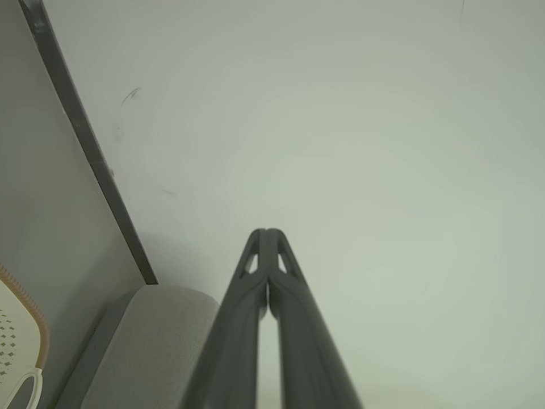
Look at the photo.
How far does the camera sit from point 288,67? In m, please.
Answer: 0.358 m.
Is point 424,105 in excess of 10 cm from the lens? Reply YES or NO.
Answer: YES.
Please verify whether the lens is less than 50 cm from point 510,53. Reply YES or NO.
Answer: YES.
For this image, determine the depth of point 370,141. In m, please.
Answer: 0.385 m.
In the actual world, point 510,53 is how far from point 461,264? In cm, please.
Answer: 33.0 cm.
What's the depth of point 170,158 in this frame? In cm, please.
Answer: 44.2 cm.
